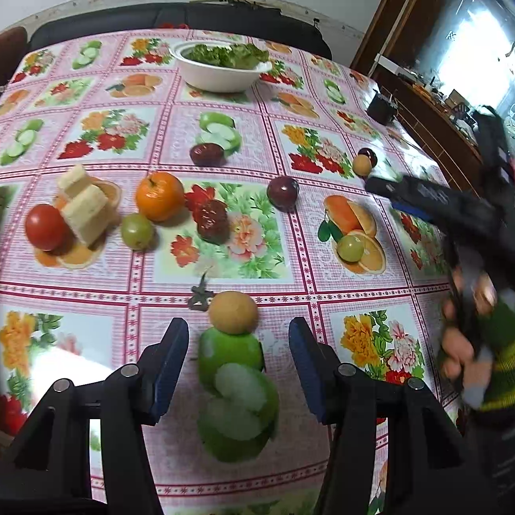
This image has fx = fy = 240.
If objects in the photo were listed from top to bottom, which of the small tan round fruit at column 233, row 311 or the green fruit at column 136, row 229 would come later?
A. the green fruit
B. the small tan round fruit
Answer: B.
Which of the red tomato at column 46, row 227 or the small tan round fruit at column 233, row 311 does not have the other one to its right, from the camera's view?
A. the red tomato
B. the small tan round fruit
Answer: B.
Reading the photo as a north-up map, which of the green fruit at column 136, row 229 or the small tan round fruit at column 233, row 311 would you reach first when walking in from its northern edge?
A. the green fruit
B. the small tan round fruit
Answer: A.
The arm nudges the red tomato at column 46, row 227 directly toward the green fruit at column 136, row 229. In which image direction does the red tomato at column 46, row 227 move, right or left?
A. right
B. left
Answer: A.
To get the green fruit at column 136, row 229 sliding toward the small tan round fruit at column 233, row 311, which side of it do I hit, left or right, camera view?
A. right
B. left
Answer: B.
